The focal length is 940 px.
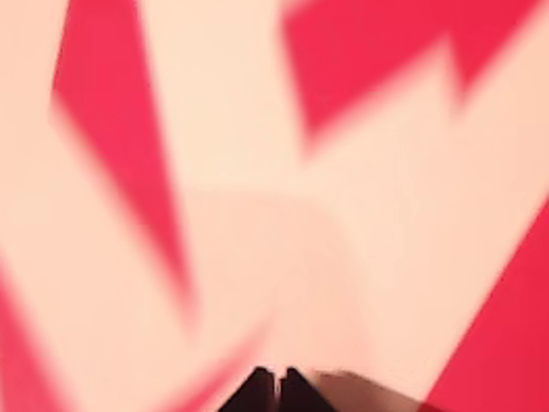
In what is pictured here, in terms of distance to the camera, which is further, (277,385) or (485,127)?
(485,127)

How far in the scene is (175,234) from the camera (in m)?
0.166

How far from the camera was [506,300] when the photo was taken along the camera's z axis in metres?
0.150

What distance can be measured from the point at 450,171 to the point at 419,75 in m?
0.019

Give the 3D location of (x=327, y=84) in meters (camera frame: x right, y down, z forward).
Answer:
(0.009, -0.022, 0.169)

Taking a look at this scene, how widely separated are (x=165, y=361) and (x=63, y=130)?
50mm

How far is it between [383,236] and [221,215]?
0.029m

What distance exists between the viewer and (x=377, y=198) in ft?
0.524

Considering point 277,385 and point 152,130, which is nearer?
point 277,385

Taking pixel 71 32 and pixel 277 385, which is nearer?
pixel 277 385

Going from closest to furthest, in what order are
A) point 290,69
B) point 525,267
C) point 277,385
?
point 277,385 < point 525,267 < point 290,69

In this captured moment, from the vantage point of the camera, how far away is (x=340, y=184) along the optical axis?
16.2cm

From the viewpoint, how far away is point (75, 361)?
0.162 m

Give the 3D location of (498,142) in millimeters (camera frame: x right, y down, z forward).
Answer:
(37, -11, 158)

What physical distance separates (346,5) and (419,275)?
0.053 metres

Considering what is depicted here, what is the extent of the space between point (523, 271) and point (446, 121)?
0.095ft

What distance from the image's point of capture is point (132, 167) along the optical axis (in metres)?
0.172

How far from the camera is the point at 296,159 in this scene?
0.165m

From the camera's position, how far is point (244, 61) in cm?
17.4

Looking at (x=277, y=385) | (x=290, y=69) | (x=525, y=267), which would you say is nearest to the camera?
(x=277, y=385)

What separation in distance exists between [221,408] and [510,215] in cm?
6.3

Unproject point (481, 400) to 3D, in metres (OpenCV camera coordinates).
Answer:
(0.032, 0.030, 0.146)

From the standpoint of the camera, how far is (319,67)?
170 mm
